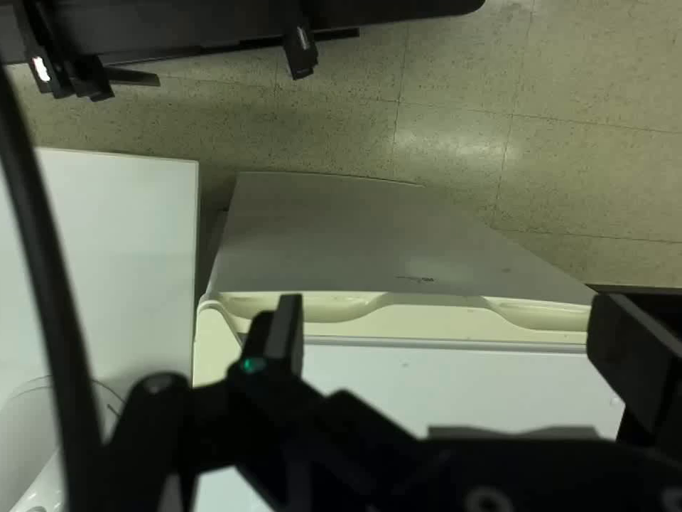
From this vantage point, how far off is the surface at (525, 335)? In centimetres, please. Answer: Approximately 55.7 cm.
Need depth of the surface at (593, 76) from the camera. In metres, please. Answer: Approximately 1.330 m.
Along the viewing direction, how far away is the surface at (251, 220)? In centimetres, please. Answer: Approximately 82.9 cm.
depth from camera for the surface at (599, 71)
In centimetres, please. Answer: Approximately 132.8 cm.
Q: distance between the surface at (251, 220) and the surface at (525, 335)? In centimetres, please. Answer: Approximately 45.8 cm.
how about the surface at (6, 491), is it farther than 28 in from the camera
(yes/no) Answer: No.
